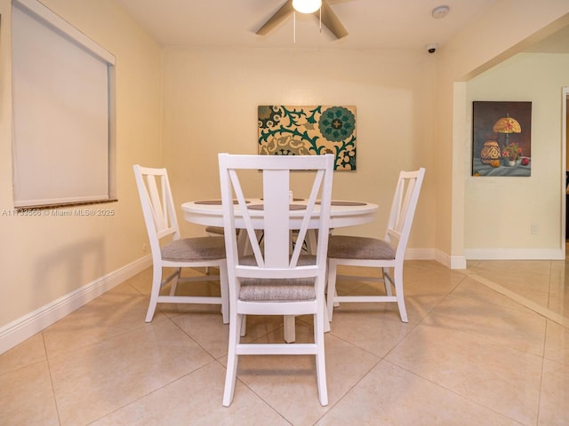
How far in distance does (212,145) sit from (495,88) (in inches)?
129

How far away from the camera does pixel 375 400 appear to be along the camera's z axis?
111 cm

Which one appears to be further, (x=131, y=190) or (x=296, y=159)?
(x=131, y=190)

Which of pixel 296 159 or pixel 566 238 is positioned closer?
pixel 296 159

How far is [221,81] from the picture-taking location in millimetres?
3211

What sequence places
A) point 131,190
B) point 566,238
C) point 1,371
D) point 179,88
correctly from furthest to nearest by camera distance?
point 566,238 > point 179,88 > point 131,190 > point 1,371

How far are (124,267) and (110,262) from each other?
0.19 metres

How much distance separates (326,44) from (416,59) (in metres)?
1.03

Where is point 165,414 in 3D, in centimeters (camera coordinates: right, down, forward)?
(-43, 73, 103)

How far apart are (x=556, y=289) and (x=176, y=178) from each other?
3.70m

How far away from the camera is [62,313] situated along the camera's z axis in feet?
5.97

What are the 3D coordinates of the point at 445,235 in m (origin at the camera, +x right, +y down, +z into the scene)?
(1.73, 0.24, 3.07)

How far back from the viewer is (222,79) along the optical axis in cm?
321

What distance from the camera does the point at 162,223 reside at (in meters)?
1.90

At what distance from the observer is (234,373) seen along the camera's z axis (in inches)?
44.2

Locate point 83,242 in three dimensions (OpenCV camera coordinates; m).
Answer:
(-1.44, 0.21, 2.04)

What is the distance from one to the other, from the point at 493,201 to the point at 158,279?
139 inches

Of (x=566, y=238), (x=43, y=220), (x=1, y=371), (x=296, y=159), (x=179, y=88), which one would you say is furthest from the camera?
(x=566, y=238)

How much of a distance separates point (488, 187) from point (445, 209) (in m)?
0.66

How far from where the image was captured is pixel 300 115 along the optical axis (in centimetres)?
321

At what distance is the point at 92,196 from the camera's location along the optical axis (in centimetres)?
223

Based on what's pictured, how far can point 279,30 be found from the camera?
112 inches

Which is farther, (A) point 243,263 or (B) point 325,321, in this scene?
(B) point 325,321
